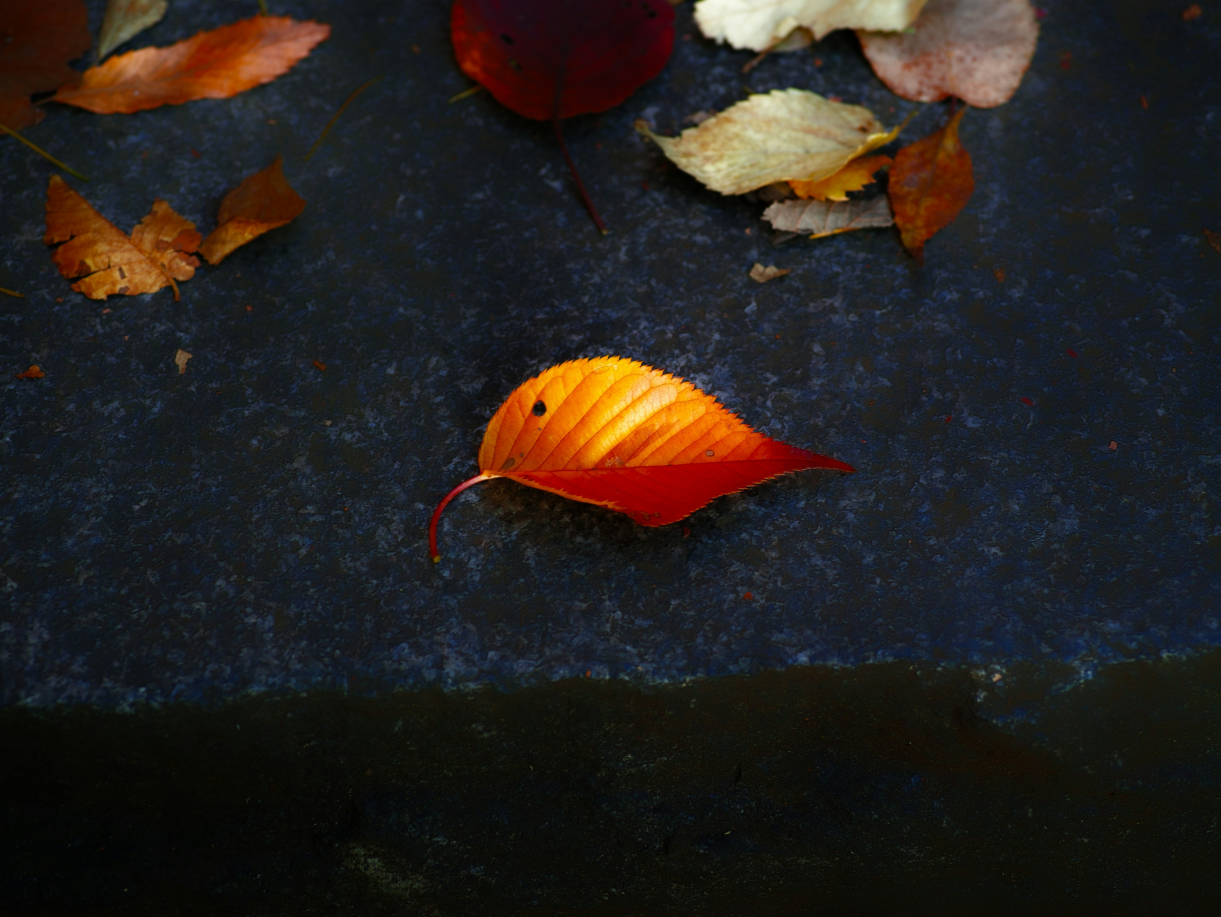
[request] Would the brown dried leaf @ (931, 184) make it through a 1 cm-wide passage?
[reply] No.
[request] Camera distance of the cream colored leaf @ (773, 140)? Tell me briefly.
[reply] The depth at the cream colored leaf @ (773, 140) is 33.0 cm.
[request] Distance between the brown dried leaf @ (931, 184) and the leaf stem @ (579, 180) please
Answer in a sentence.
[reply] The distance from the brown dried leaf @ (931, 184) to the leaf stem @ (579, 180) is 8.8 cm.
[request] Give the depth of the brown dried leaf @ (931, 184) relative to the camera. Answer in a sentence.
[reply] The camera's distance to the brown dried leaf @ (931, 184) comes out to 33.1 cm.
